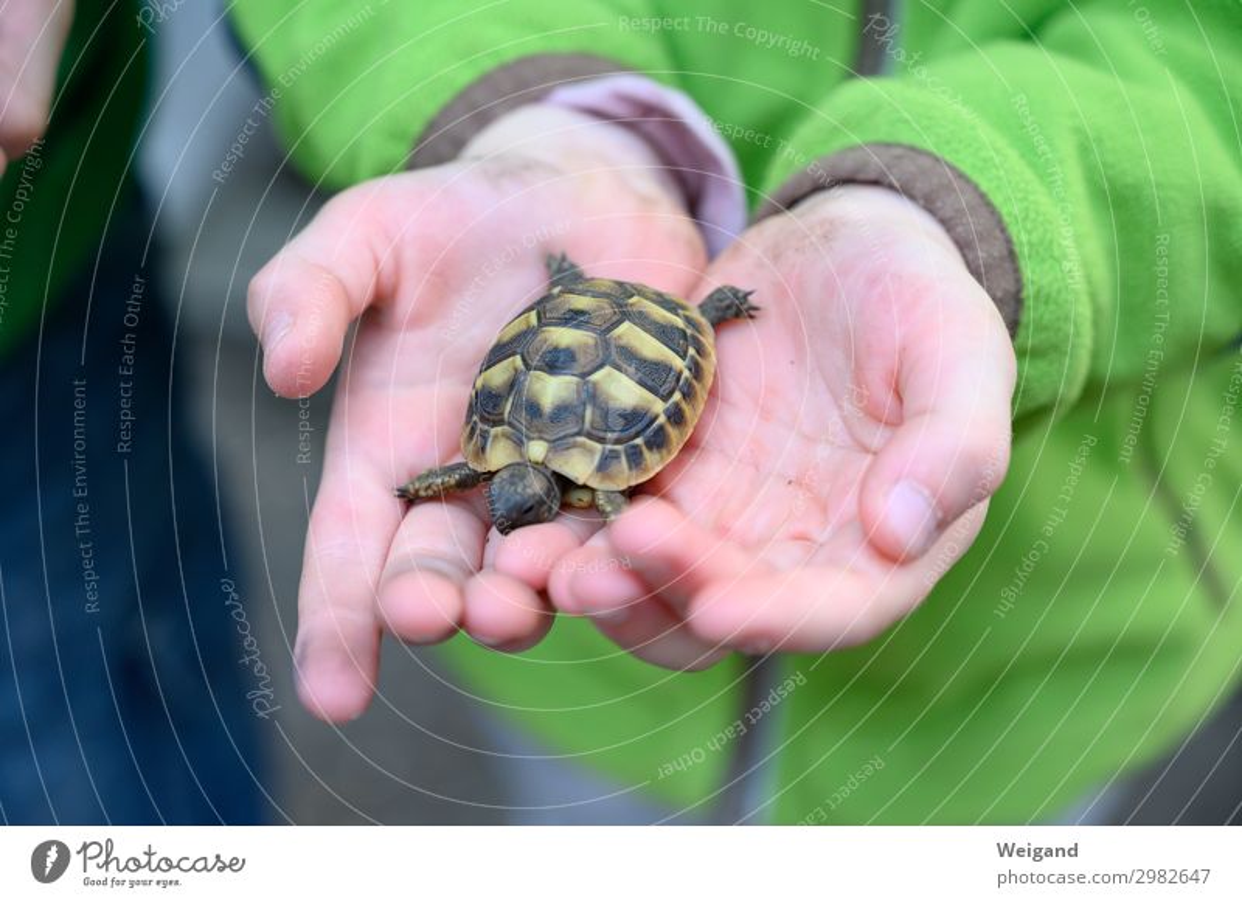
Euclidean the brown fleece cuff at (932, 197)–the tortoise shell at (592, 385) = 7.5 cm
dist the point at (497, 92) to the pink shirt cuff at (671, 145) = 4.2 cm
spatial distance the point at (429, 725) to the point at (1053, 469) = 13.9 cm
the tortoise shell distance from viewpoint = 23.5 cm
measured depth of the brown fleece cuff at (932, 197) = 22.6 cm
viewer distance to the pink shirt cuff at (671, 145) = 27.1 cm
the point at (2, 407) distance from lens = 23.2 cm
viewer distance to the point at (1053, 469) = 24.2 cm
